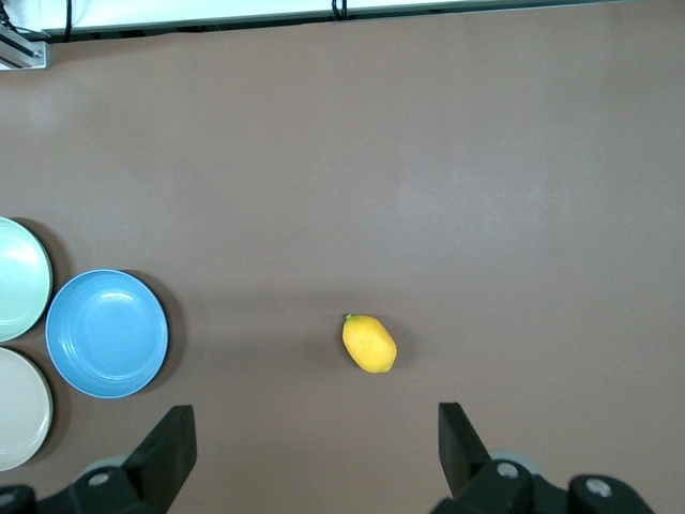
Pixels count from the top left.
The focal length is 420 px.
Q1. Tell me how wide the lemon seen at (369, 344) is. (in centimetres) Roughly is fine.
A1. ~6 cm

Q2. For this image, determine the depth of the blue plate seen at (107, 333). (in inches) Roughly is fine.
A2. ~25 in

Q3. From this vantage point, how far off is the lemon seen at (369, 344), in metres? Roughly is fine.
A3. ~0.55 m

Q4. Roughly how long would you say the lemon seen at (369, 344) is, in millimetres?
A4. ~91 mm

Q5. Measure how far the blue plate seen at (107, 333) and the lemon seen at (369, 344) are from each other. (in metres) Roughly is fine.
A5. ~0.41 m

